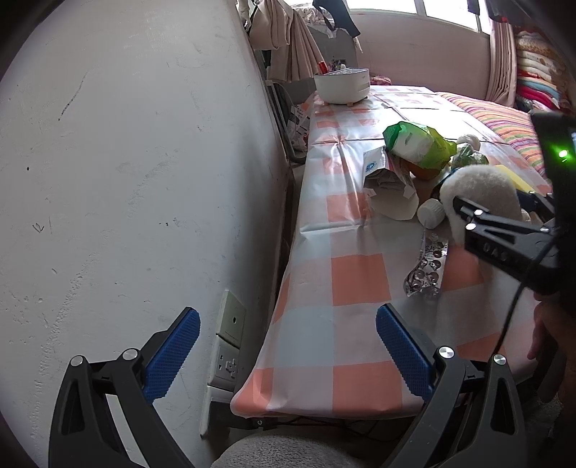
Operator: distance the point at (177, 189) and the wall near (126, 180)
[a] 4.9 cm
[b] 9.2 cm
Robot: [b]
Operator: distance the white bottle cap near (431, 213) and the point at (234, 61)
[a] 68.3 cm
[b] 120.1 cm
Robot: [a]
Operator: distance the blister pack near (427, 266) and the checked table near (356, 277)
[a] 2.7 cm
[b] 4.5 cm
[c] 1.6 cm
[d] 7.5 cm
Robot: [d]
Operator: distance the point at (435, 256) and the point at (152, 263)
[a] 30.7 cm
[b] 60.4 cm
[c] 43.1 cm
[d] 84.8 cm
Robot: [a]
